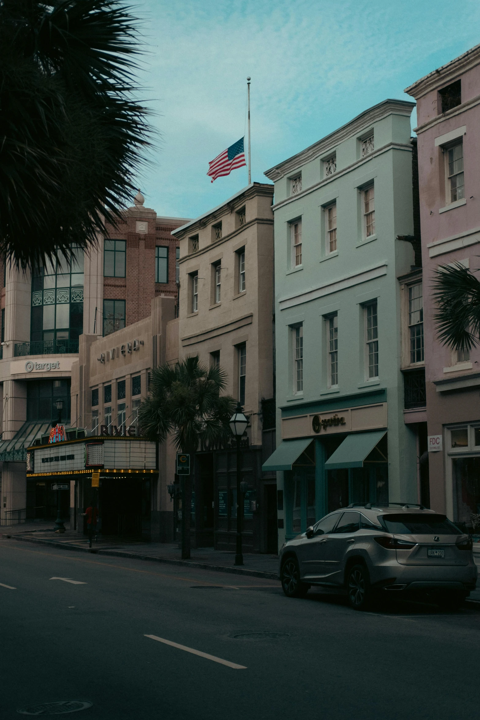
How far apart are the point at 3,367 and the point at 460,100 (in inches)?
1686

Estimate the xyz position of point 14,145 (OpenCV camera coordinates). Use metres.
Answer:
(-2.21, -2.11, 8.91)

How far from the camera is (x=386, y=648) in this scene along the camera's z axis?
1059 centimetres

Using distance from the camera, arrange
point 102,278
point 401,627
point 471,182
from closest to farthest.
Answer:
point 401,627 < point 471,182 < point 102,278

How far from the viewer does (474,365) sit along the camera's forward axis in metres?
20.3

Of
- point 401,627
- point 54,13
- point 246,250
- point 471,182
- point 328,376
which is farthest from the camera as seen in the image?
point 246,250

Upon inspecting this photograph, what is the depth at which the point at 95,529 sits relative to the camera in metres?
43.4

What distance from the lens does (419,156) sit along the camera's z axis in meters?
22.7

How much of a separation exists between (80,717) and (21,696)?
1098 millimetres

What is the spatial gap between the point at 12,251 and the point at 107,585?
35.7 ft

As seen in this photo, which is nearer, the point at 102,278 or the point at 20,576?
the point at 20,576

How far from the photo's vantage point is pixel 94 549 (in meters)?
33.1

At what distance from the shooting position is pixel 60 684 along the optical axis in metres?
8.70

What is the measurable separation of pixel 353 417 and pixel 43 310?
37298 millimetres

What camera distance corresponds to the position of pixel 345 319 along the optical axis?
2548 cm

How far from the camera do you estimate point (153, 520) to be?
124ft

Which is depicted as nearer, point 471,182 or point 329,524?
point 329,524

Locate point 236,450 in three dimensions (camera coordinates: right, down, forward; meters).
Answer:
(-0.09, 2.79, 28.06)

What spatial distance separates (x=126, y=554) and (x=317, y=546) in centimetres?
1593

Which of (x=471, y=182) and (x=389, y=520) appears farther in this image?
(x=471, y=182)

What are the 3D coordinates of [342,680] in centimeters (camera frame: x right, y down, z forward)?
(98, 307, 869)

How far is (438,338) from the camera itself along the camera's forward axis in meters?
16.4

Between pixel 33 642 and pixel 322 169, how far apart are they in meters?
19.2
